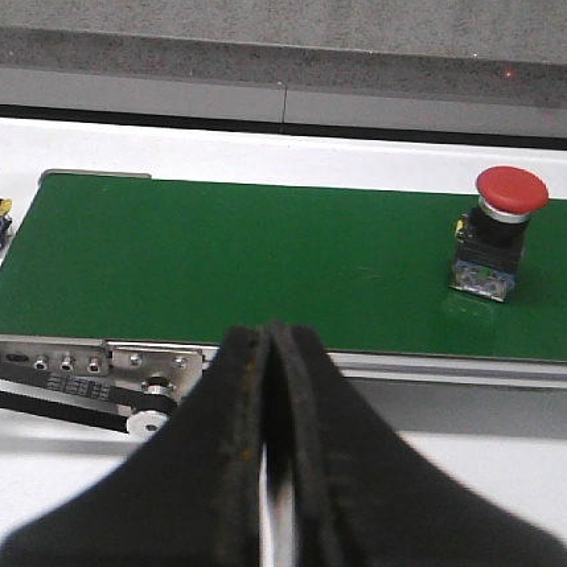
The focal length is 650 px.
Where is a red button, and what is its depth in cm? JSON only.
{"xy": [514, 190], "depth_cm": 36.1}
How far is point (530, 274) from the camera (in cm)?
41.1
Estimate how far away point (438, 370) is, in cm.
36.1
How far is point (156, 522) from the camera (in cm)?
6.1
